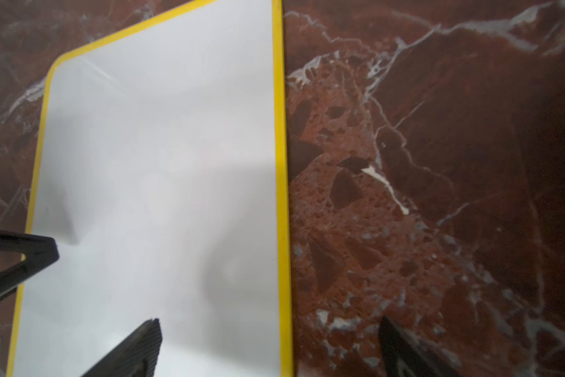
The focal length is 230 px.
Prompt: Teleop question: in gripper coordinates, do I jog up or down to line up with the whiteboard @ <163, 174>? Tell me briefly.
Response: Go up.

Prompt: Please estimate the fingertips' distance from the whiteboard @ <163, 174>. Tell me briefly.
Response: The fingertips are 10.9 cm from the whiteboard @ <163, 174>.

